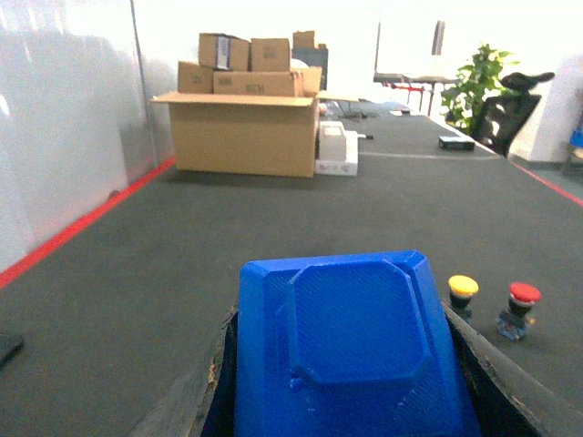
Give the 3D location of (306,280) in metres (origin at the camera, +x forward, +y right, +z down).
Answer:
(0.076, 0.001, 0.011)

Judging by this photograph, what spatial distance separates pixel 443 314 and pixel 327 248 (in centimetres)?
68.4

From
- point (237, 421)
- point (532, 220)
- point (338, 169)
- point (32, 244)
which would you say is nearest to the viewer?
point (237, 421)

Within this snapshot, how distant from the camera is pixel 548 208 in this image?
3.271 feet

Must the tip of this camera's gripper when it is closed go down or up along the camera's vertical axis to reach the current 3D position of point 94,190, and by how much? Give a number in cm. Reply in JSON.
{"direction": "up", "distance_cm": 11.8}

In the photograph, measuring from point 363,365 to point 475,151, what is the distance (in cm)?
171.9

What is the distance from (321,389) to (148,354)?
48.6 cm

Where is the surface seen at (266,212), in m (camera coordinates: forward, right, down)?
(0.927, -0.084, -0.038)

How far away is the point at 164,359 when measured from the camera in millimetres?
480

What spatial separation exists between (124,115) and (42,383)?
83.2cm

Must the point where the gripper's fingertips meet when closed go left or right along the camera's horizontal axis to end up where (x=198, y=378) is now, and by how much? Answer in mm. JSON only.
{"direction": "left", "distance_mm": 28}

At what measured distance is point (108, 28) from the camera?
973 mm

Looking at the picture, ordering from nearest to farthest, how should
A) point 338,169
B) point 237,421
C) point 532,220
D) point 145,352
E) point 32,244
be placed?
point 237,421 < point 145,352 < point 32,244 < point 532,220 < point 338,169

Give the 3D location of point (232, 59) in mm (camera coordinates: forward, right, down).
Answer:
(1124, -206, -516)

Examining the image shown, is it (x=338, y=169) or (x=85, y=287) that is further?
(x=338, y=169)

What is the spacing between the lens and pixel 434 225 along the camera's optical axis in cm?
88.5

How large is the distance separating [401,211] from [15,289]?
0.825 metres

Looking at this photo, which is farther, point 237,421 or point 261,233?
point 261,233

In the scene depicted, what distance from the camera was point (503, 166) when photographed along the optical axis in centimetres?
137.1

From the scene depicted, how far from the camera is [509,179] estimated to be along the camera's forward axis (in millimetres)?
1223

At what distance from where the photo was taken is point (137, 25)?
1103mm

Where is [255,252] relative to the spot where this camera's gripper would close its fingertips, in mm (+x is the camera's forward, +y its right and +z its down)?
(644, -98, 28)

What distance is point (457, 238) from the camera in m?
0.821

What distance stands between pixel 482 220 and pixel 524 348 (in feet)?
1.556

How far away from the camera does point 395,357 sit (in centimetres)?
7.0

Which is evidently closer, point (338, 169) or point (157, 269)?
point (157, 269)

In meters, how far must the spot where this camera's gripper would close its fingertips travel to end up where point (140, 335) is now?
0.498
